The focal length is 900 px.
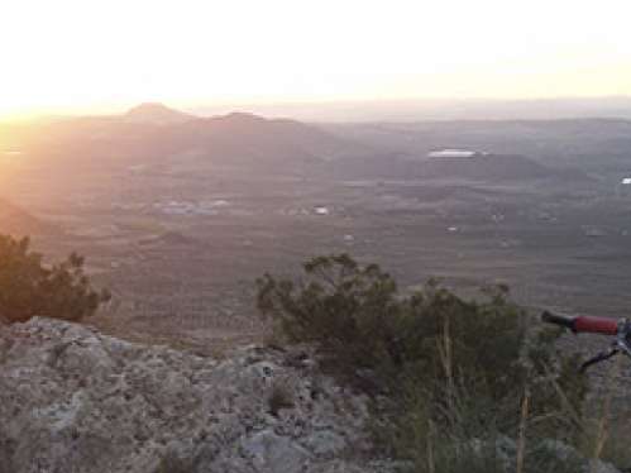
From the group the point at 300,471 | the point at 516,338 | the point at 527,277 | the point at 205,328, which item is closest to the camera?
the point at 300,471

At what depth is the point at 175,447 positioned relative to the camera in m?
4.98

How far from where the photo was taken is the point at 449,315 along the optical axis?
6217 millimetres

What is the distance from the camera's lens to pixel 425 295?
655 centimetres

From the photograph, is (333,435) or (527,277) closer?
(333,435)

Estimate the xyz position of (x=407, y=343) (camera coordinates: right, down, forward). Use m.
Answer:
(0.62, 0.73, 6.10)

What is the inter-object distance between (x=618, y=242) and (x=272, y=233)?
97.3ft

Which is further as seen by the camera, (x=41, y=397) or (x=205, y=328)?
(x=205, y=328)

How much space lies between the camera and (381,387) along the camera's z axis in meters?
5.92

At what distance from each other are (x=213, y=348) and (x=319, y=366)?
152 cm

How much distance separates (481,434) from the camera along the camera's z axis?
15.4 feet

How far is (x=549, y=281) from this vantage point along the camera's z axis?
59781mm

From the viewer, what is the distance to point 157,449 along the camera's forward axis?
5.02 m

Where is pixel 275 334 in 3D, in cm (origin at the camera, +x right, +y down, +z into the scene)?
(-30, 72, 647)

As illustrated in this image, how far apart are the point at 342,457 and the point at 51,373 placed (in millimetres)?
2064

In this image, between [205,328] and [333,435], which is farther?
[205,328]

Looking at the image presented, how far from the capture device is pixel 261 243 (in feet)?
236

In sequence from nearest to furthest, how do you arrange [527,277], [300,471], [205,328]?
[300,471], [205,328], [527,277]

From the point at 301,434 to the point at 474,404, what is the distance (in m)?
1.03

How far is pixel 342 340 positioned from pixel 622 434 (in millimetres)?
1885

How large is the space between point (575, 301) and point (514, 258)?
1984 centimetres

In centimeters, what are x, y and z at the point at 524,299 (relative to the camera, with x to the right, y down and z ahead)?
(1154, 361, 5087)

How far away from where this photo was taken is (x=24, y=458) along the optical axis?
16.6ft
